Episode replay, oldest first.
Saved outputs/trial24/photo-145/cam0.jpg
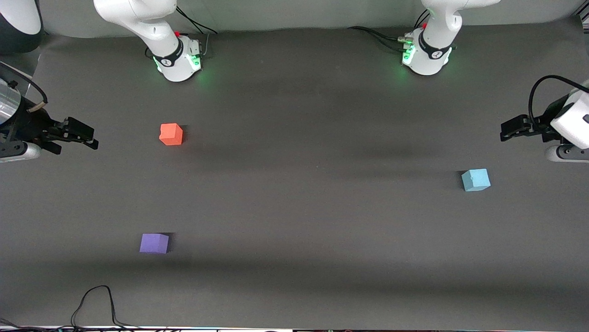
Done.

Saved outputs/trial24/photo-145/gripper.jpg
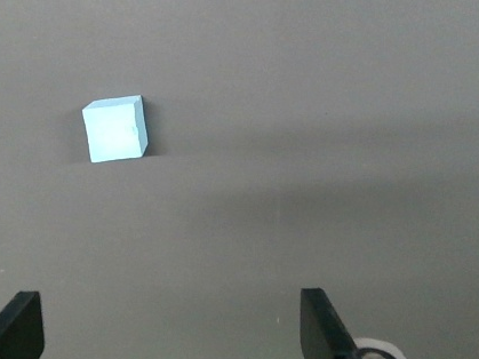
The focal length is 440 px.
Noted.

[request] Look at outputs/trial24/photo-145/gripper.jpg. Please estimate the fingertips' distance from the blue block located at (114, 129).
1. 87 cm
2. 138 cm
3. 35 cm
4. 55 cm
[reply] 3
